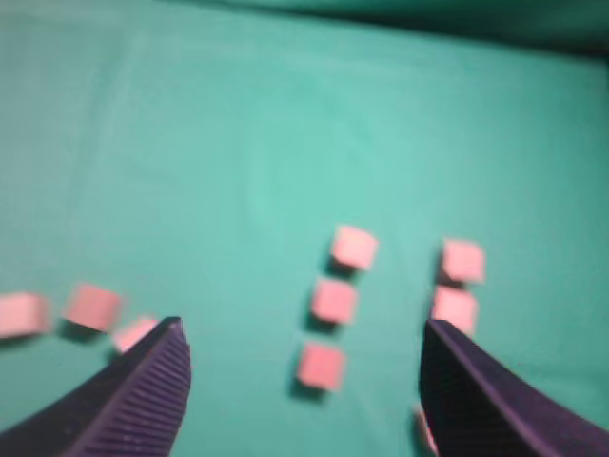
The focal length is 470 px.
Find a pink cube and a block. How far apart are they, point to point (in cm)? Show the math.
Pink cube: pixel (322, 362), depth ≈ 36.6 cm
Block: pixel (24, 311), depth ≈ 36.9 cm
Difference in the image plane ≈ 23.7 cm
Depth difference = 36.9 - 36.6 = 0.3 cm
Total distance = sqrt(difference in the image plane^2 + depth difference^2) = sqrt(23.7^2 + 0.3^2) = 23.7 cm
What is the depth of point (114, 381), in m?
0.085
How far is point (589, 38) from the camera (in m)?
0.517
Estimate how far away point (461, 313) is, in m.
0.392
